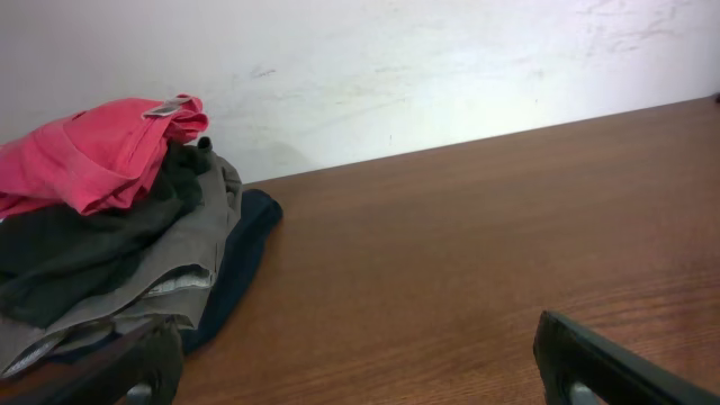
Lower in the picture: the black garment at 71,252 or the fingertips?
the fingertips
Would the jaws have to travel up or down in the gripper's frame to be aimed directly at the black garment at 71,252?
down
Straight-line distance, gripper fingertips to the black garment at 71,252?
29.3 centimeters
